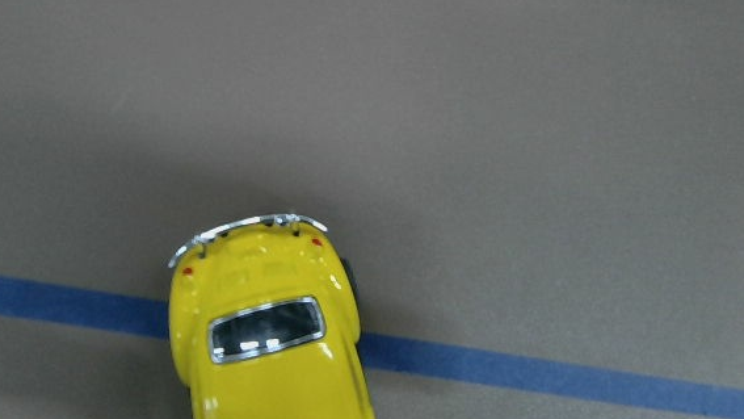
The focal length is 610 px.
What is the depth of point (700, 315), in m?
0.190
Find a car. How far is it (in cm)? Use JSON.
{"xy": [264, 315], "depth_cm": 14.0}
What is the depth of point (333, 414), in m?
0.136
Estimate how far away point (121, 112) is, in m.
0.164
